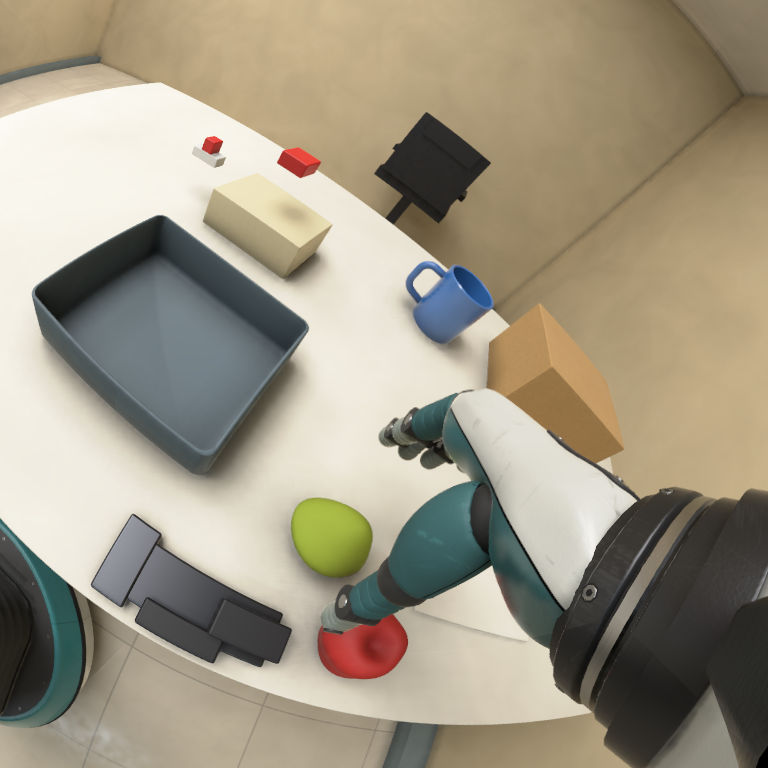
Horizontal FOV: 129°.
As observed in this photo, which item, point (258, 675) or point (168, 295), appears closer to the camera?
point (258, 675)

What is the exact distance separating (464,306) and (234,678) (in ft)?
1.471

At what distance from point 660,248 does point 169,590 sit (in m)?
2.065

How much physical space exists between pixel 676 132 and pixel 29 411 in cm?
305.7

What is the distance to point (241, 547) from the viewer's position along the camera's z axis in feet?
0.683

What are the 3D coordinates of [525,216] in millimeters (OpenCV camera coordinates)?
(1015, -1202, 2111)

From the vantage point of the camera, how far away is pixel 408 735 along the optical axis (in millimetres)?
690

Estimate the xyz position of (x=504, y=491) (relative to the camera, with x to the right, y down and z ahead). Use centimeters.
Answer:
(3.2, 2.8, 8.4)

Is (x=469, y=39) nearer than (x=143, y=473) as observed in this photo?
No

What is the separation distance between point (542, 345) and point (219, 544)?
43.8 centimetres

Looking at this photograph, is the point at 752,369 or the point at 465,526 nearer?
the point at 465,526

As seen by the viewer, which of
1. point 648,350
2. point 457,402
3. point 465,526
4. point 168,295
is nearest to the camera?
point 465,526

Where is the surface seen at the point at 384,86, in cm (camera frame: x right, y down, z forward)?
(0.3, -203.7, 172.2)

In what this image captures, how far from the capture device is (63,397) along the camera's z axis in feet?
0.567

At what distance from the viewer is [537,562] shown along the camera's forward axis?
64 millimetres

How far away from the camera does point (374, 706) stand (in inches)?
7.27

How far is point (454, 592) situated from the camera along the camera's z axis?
0.283 meters

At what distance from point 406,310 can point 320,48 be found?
8.447ft

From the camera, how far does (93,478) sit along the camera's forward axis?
0.545 feet

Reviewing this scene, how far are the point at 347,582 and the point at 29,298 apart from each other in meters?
0.366

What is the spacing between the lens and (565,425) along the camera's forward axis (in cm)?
44.6

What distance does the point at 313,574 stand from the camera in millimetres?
227

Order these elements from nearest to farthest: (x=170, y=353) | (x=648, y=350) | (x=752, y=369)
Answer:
1. (x=170, y=353)
2. (x=752, y=369)
3. (x=648, y=350)
